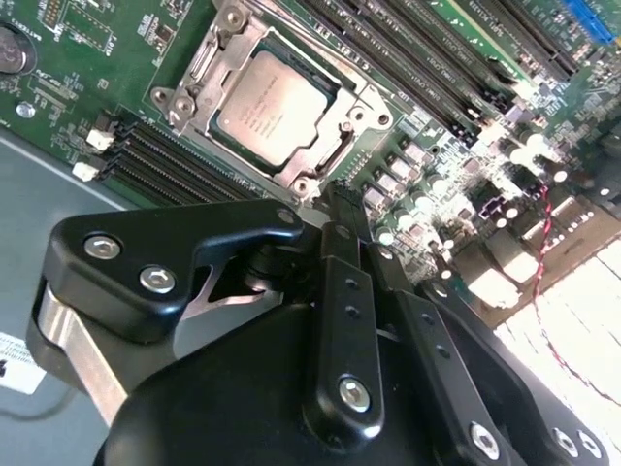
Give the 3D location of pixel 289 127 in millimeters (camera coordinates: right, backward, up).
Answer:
(-10, -183, 49)

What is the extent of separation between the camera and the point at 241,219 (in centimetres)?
10.2

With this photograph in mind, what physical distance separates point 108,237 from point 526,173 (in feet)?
0.651

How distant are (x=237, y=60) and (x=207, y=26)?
0.066 feet

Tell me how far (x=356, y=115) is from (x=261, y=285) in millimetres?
107

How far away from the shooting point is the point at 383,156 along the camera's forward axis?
0.198m

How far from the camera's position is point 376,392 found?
0.066m

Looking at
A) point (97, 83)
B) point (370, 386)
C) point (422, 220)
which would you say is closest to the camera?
point (370, 386)

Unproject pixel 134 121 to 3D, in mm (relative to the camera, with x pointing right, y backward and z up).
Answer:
(-85, -186, 53)

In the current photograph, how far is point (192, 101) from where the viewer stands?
0.179 meters

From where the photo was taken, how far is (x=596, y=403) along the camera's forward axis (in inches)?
6.07

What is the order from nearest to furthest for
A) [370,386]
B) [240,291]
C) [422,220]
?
[370,386] < [240,291] < [422,220]

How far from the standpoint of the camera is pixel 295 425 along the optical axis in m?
0.062

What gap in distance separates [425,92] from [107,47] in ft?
0.487

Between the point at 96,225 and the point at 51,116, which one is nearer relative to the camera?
the point at 96,225

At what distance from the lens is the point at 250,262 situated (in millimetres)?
108

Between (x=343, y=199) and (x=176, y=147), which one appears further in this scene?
(x=176, y=147)

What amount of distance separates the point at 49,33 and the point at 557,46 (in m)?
0.224

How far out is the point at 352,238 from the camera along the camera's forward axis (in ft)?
0.400

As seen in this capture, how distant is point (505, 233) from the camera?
21.4 centimetres

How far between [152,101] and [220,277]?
0.400 ft

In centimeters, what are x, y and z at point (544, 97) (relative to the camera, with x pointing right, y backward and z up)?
(11.3, -18.2, 6.4)

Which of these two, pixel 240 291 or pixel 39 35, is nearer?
pixel 240 291
